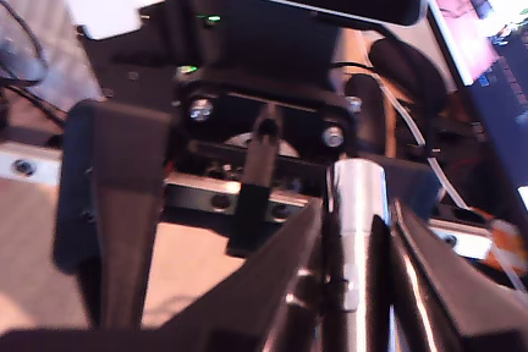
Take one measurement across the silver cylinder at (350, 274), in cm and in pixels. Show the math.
Physical span ≈ 1.2 cm
Edge pixels: (329, 274), (387, 276)
Apparent span = √((387 - 329)² + (276 - 274)²) = 58 px
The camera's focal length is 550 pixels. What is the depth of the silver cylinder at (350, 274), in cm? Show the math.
Depth = focal length · physical span / apparent span = 550 · 1.2 / 58 = 11.4 cm
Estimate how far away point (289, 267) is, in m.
0.10
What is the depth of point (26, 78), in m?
1.44
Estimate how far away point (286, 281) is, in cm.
9.2
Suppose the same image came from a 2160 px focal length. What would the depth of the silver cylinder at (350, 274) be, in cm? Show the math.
Depth = focal length · physical span / apparent span = 2160 · 1.2 / 58 = 44.7 cm
